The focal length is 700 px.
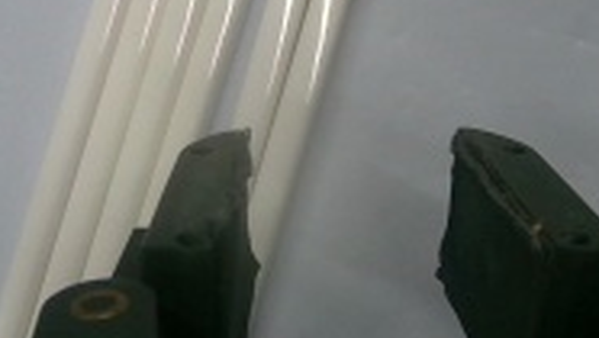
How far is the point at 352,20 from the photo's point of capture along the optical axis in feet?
0.432

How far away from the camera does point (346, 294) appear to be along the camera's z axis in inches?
5.00

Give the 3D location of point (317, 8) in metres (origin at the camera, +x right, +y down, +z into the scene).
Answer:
(0.003, -0.030, 0.130)

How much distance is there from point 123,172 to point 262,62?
1.27 inches

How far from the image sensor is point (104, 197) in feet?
0.417

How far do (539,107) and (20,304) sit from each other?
10.1 cm

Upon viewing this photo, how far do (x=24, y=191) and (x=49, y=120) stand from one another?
14 mm

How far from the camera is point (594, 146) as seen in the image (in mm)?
127

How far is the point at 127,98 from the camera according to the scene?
0.421 feet

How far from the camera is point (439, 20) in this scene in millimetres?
131

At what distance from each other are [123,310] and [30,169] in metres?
0.073

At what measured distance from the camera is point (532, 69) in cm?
12.9

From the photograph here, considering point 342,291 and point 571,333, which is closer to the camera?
point 571,333

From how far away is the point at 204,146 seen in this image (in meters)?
0.095

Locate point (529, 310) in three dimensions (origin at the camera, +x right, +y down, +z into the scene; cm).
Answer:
(2.4, 1.5, 7.4)

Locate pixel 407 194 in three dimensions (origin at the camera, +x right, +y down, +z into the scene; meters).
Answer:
(0.020, 0.005, 0.128)

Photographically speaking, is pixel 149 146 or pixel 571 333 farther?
pixel 149 146

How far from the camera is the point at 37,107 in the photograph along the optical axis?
0.134 m

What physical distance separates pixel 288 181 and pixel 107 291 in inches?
2.34

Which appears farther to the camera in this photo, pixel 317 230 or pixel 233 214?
pixel 317 230

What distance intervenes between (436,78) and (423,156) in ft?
0.048
